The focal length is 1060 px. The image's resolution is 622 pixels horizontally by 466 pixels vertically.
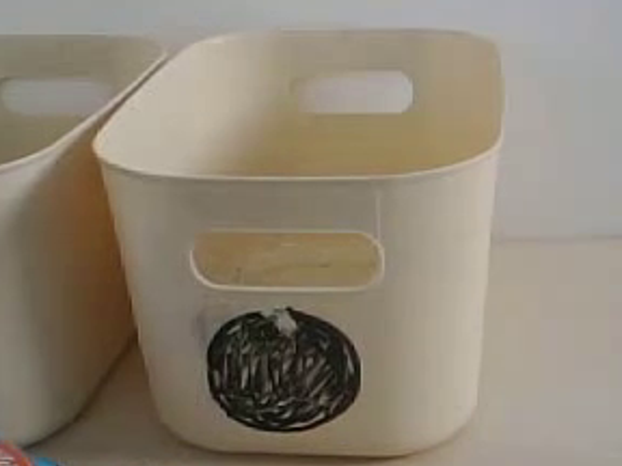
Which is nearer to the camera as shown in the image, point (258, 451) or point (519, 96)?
point (258, 451)

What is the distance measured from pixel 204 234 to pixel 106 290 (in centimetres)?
12.6

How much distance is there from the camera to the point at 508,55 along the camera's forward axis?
638mm

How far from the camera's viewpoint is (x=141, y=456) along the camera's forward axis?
500 millimetres

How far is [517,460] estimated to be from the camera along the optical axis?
0.477 m

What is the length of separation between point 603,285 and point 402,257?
0.247 metres

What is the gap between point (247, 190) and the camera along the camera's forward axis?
0.417 m

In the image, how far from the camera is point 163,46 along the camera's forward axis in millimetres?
636

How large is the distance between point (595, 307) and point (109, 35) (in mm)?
330

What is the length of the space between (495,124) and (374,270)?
0.089 meters

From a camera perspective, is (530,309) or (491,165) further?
(530,309)

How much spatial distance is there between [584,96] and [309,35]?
17.1cm

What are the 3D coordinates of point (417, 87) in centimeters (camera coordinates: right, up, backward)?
(6.3, 8.6, -62.7)

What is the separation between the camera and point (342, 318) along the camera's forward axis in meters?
0.444

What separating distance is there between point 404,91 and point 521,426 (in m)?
0.229

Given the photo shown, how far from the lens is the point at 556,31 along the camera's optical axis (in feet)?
2.061

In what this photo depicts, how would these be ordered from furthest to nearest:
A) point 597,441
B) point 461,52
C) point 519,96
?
1. point 519,96
2. point 461,52
3. point 597,441

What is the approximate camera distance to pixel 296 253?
26.06 inches

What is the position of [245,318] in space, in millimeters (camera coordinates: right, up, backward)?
(-28, -36, -451)

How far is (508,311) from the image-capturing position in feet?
1.990

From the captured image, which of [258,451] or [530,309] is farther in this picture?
[530,309]

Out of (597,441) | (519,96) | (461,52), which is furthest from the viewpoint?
(519,96)

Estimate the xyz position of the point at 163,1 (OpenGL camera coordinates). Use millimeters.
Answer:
(-87, 137, -643)
